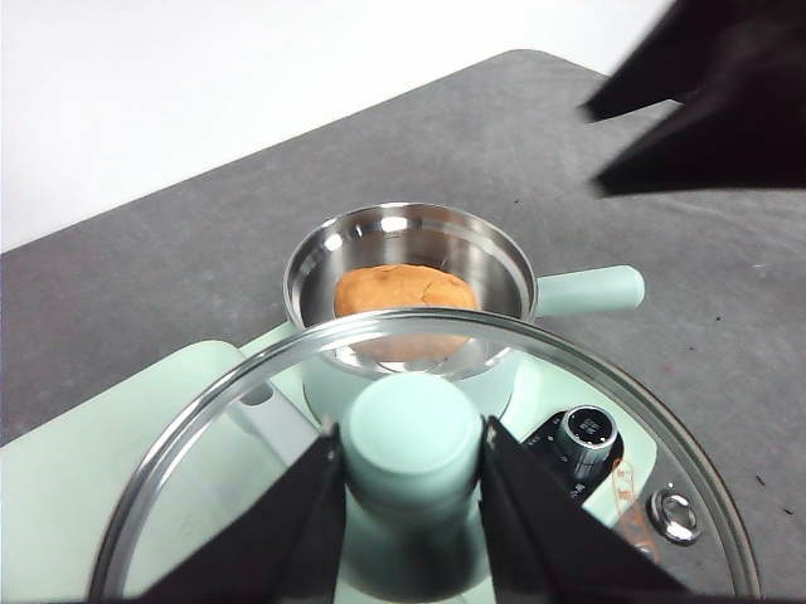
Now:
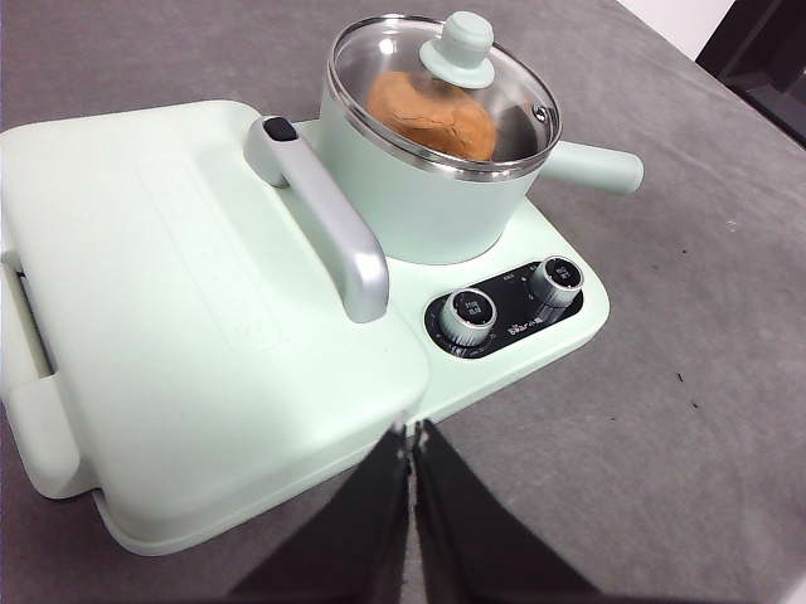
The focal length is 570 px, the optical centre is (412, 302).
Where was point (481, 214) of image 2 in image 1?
[483, 397]
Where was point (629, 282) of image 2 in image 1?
[669, 377]
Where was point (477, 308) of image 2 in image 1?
hidden
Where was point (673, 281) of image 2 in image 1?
[716, 359]
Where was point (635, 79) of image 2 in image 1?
[609, 139]
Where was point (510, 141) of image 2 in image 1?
[492, 301]
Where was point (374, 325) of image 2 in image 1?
hidden
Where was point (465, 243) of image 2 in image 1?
hidden
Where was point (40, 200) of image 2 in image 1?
[27, 535]
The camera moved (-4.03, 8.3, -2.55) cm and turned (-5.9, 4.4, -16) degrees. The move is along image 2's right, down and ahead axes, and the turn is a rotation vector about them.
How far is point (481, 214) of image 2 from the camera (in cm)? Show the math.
In image 1: (483, 397)
Lens distortion: small
With the camera's turn undone = (483, 397) rotated by (5.9, -4.4, 16) degrees = (418, 347)
Disparity in y = 347 - 214 = 133 px
Pixels from centre = 347 - 302 = 45 px
Depth = (focal length * move down - pixels from centre * move ahead) / disparity = (570 * 8.3 - 45 * (-2.55)) / 133 = (4731 - (-114.75)) / 133 = 4845.75 / 133 = 36.4 cm
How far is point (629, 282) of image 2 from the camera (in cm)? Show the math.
In image 1: (669, 377)
Lens distortion: small
With the camera's turn undone = (669, 377) rotated by (5.9, -4.4, 16) degrees = (594, 376)
Disparity in y = 376 - 282 = 94 px
Pixels from centre = 376 - 302 = 74 px
Depth = (focal length * move down - pixels from centre * move ahead) / disparity = (570 * 8.3 - 74 * (-2.55)) / 94 = (4731 - (-188.7)) / 94 = 4919.7 / 94 = 52.3 cm
